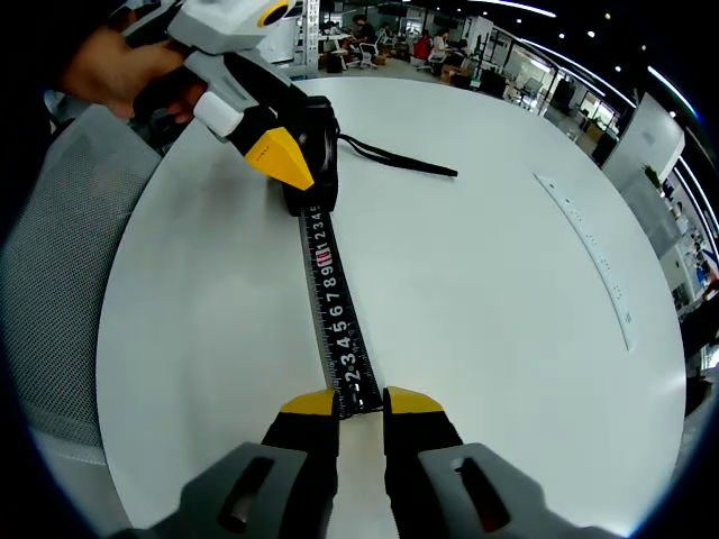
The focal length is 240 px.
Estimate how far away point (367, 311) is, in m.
0.151
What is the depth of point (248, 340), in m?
0.135
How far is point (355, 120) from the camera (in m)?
0.285
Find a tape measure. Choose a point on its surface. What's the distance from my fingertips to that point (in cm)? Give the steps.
Where the fingertips would meet: at (370, 385), depth ≈ 12.5 cm
Tape measure: at (343, 350), depth ≈ 12.3 cm
Forward = object depth - fingertip depth = 12.3 - 12.5 = -0.2 cm
Right of the fingertips ≈ -1.5 cm
Down from the fingertips ≈ -2.2 cm
Total distance = √(forward² + right² + down²) = √((-0.2)² + (-1.5)² + (-2.2)²) = 2.7 cm
